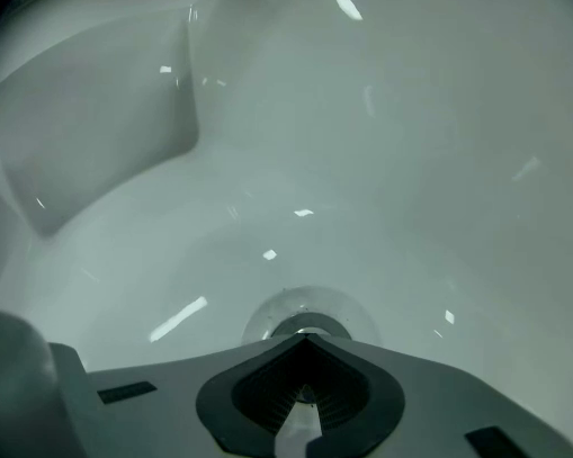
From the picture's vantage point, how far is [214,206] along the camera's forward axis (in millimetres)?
309

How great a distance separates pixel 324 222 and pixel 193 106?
0.431 m

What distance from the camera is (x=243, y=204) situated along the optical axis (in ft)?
1.022

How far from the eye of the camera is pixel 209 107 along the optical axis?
354 mm

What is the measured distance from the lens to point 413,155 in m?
0.294

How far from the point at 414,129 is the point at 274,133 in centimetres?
30.9

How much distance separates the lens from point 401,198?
0.974 feet

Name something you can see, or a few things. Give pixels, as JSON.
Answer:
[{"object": "stopper", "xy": [309, 322]}]

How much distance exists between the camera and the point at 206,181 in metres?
0.325

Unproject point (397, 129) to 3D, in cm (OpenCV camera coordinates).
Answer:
(23.3, -22.3, 29.8)

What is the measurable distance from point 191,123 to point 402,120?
0.491 m

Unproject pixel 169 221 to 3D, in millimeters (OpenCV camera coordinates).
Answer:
(-223, -19, 298)

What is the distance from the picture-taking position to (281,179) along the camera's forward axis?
1.049 feet

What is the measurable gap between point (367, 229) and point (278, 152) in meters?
0.230

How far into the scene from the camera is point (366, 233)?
0.307 m
